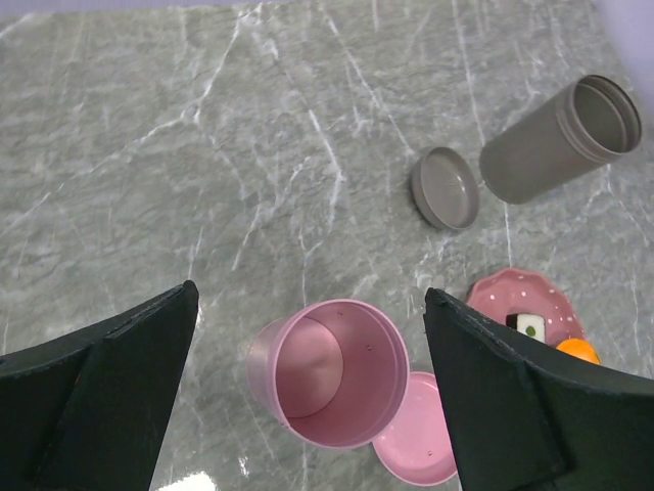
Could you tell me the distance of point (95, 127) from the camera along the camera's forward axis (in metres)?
0.43

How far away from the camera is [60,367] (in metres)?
0.07

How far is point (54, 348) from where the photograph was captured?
8.7 centimetres

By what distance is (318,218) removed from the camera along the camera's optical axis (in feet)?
1.57

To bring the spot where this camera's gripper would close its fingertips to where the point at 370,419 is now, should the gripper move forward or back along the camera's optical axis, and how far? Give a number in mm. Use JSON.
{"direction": "forward", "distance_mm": 160}

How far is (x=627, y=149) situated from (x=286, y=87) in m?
0.41

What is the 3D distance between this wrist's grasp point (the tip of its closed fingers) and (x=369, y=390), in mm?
232

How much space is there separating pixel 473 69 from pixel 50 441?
0.69 m

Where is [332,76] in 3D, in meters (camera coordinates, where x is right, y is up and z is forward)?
(0.009, 0.230, 0.534)

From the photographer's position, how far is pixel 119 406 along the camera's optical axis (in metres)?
0.10

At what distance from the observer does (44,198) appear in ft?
1.30

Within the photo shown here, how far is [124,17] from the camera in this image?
0.47 m

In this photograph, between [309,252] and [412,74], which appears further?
[412,74]

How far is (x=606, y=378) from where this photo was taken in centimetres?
6.8

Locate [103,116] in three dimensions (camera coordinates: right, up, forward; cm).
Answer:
(-24.2, 14.4, 43.2)

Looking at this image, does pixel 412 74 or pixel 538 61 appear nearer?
pixel 412 74

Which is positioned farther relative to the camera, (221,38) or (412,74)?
(412,74)

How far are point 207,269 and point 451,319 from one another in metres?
0.35

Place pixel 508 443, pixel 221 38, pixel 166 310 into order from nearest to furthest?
1. pixel 508 443
2. pixel 166 310
3. pixel 221 38

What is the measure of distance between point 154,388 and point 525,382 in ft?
0.32

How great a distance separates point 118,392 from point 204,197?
370mm

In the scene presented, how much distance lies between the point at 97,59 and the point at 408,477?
56.4cm

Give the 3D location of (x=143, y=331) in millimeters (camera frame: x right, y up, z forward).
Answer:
(-49, -23, 107)

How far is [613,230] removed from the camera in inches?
24.54

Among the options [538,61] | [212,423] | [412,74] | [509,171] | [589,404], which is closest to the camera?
[589,404]

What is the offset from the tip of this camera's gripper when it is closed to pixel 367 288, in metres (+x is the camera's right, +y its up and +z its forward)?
(0.055, -0.031, 0.326)

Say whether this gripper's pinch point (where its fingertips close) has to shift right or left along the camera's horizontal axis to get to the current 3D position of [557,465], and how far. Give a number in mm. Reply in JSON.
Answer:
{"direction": "right", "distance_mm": 44}
